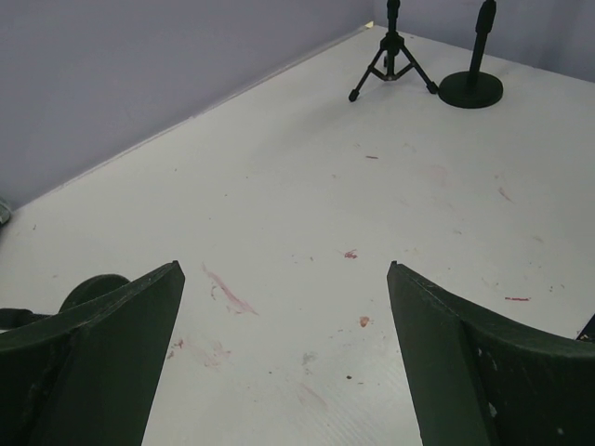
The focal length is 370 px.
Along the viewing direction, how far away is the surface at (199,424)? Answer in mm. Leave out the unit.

353

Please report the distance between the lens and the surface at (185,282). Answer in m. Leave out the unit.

0.468

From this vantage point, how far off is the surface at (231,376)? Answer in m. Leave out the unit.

0.380

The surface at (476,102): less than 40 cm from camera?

no

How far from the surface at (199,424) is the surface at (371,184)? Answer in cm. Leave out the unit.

37.8

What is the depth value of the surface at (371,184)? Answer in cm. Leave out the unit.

54.1

